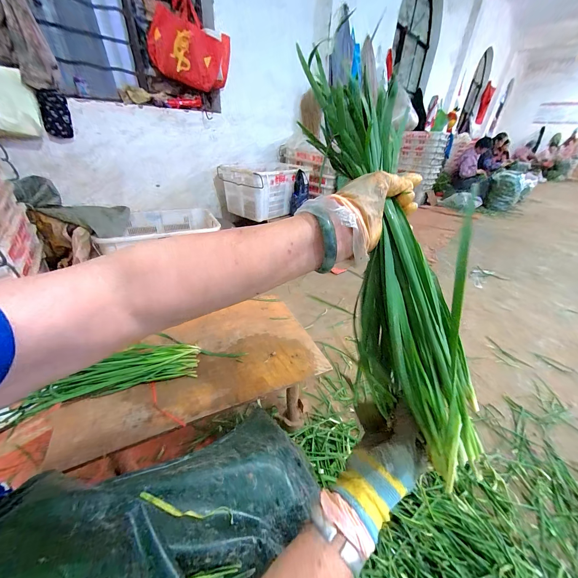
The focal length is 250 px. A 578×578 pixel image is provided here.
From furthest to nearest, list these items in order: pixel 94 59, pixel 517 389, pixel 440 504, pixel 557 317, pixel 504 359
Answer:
1. pixel 557 317
2. pixel 94 59
3. pixel 504 359
4. pixel 517 389
5. pixel 440 504

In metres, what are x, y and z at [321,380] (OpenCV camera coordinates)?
(0.135, 0.383, 1.047)

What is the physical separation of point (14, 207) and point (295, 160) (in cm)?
196.9

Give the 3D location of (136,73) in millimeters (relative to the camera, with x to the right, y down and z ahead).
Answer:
(-927, -1312, 1517)

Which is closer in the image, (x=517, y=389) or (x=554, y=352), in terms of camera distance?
(x=517, y=389)

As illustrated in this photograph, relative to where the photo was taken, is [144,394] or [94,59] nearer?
[144,394]

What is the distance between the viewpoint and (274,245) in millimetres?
219

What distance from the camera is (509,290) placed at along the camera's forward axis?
72.03 inches

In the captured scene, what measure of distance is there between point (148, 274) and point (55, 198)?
1.69 m

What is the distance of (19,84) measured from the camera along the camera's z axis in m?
1.14

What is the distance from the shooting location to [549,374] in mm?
1139

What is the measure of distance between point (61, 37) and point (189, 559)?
7.266ft

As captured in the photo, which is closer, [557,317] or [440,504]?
[440,504]

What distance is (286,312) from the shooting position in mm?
874

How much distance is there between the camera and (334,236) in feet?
0.72

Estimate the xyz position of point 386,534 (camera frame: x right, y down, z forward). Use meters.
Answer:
(0.249, 0.629, 0.638)

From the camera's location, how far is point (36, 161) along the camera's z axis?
130.3cm

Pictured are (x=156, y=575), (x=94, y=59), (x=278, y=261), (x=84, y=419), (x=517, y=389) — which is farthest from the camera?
(x=94, y=59)

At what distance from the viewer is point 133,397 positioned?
572 millimetres

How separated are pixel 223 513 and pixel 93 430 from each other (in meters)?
0.34

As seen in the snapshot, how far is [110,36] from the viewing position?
1.35 m

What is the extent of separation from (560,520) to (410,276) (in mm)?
1017

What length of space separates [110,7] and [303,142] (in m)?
1.39
